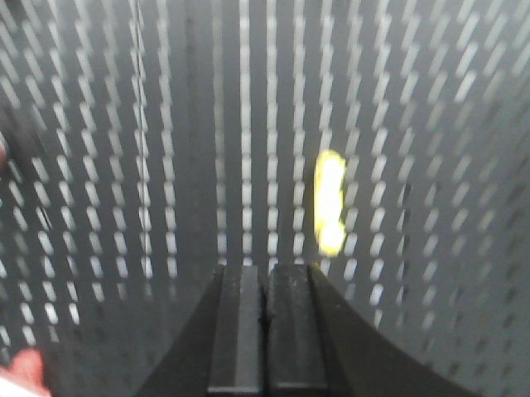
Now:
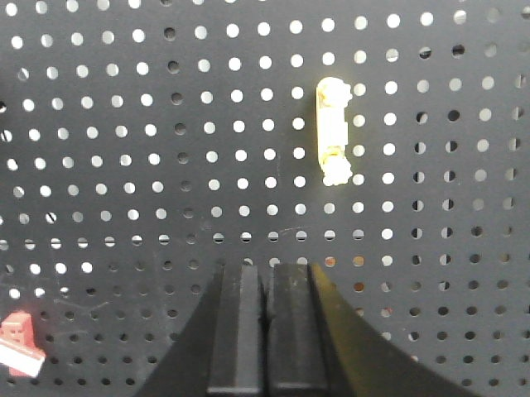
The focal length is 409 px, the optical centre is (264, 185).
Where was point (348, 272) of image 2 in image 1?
hidden
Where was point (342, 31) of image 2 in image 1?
[339, 115]
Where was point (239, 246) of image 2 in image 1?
hidden
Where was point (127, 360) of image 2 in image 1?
out of view
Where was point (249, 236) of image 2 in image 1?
hidden
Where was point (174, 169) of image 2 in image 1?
[186, 223]
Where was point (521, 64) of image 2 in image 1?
[493, 148]
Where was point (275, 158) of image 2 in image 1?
[277, 218]
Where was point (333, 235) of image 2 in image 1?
hidden
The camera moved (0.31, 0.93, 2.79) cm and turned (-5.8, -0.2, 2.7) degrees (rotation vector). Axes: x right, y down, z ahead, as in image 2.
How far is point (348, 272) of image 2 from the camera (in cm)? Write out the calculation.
In image 1: hidden, so can't triangulate
Depth by eye ≈ 23.5 cm
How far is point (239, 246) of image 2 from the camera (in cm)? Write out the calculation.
In image 1: hidden, so can't triangulate
Depth by eye ≈ 23.7 cm
